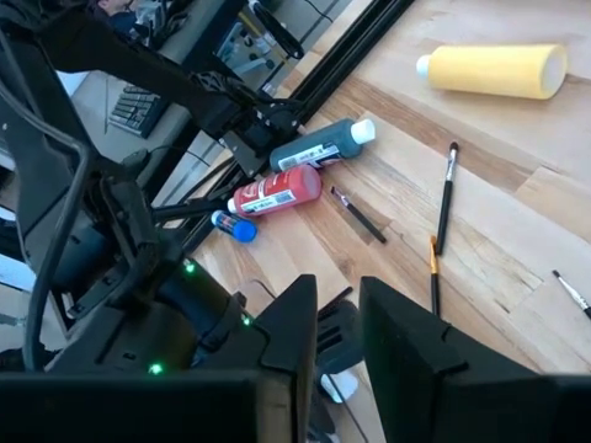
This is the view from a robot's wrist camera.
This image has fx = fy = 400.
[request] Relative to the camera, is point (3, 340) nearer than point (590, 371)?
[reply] No.
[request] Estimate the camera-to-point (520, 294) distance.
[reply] 32.4 centimeters.
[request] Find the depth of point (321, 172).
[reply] 57.7 centimeters.
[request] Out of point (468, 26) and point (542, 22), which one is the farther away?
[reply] Point (468, 26).
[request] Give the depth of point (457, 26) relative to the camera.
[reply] 53.4 centimeters.
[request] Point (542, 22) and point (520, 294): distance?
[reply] 32.1 centimeters.
